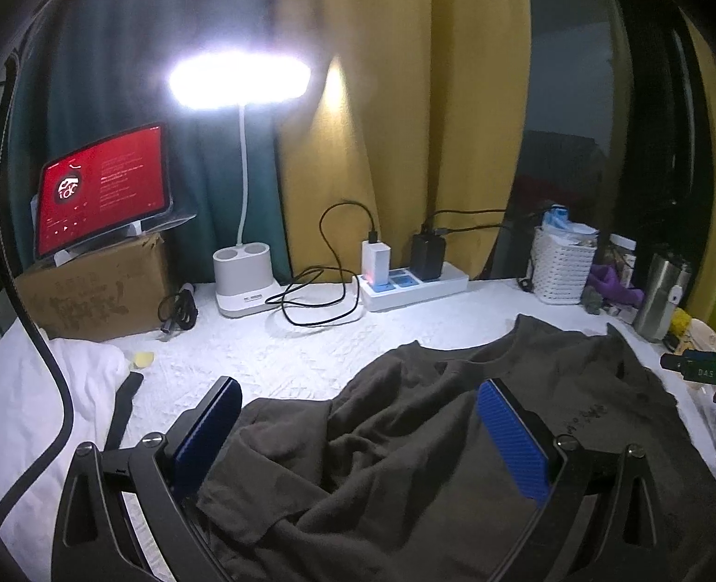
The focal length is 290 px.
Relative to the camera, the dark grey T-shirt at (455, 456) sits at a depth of 19.7 cm.
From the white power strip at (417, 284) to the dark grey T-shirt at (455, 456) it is 26.8 cm.
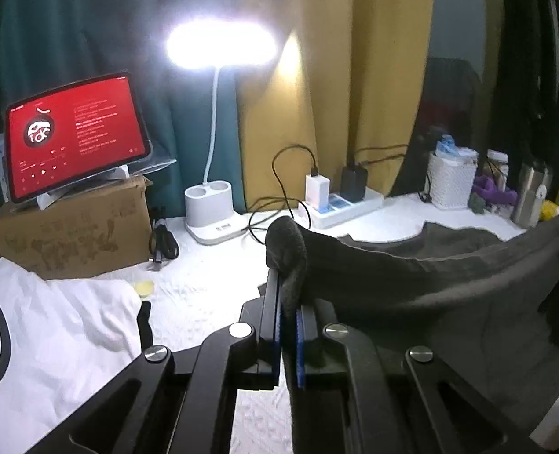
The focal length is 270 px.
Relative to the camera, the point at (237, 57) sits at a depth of 33.8 cm.
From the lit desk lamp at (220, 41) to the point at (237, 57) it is 4.4 cm.
